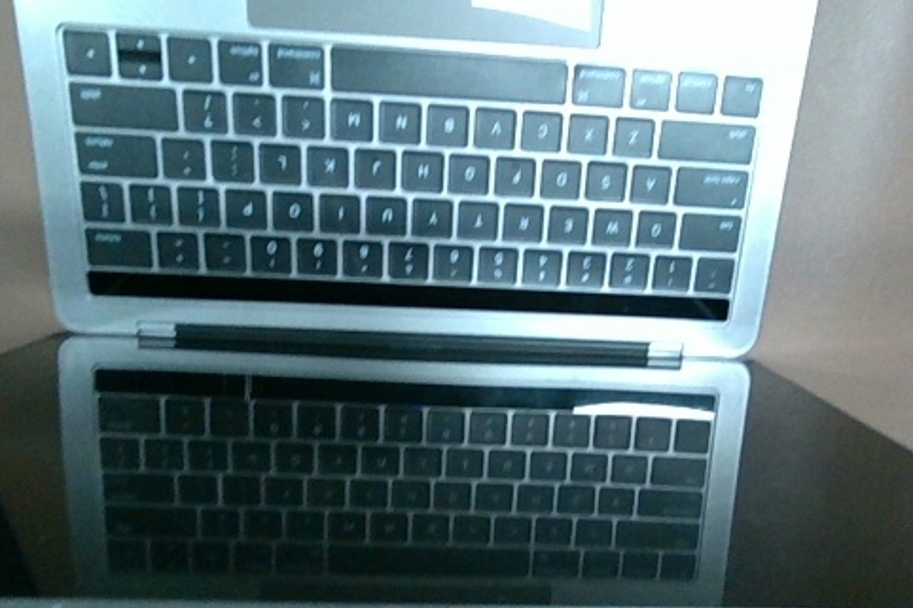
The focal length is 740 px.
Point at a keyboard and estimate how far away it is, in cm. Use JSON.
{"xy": [305, 169], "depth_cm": 29.2}
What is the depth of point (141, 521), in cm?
15.3
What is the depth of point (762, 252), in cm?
31.5
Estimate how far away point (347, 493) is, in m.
0.174
